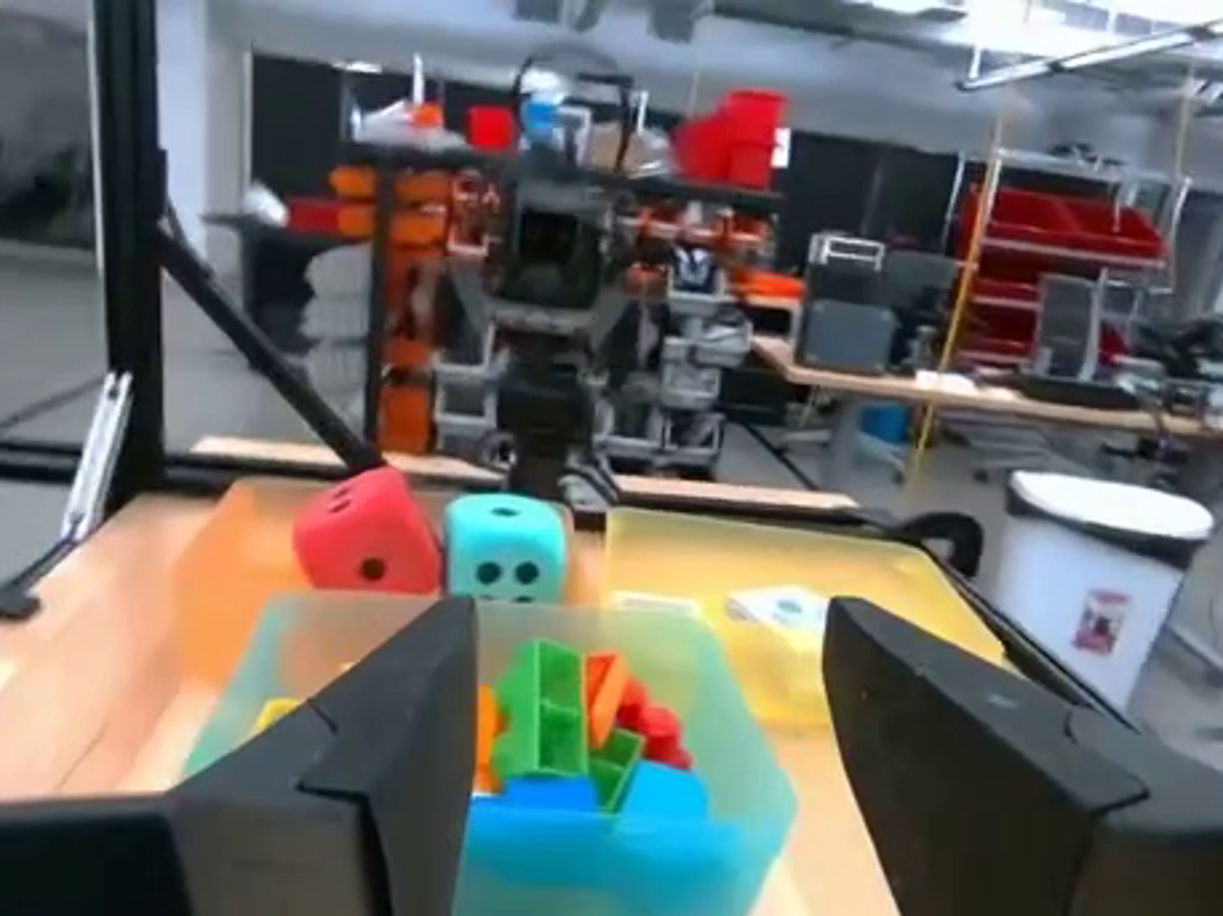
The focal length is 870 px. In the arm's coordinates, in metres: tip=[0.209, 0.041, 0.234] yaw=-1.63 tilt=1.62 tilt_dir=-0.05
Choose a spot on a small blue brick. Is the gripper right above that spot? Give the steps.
Small blue brick: pixel (666, 791)
Spot straight below the gripper: below the picture
Error right in the picture ≈ 0.047 m
Error up in the picture ≈ 0.249 m
Picture right, in the arm's axes = (cos(yaw), sin(yaw)) = (cos(-1.63), sin(-1.63)) = (-0.059, -0.998)
Picture up, in the arm's axes = (-sin(yaw), cos(yaw)) = (0.998, -0.059)
Move = error right * picture right + error up * picture up = 0.047 * (-0.059, -0.998) + 0.249 * (0.998, -0.059) = (0.246, -0.062) m
Goal = tip + move = (0.209, 0.041) + (0.246, -0.062) = (0.455, -0.021) m
Length of the move = sqrt(0.246^2 + (-0.062)^2) = 0.254 m
Lined up (within 0.02 m)? 0.254 >= 0.02, so no
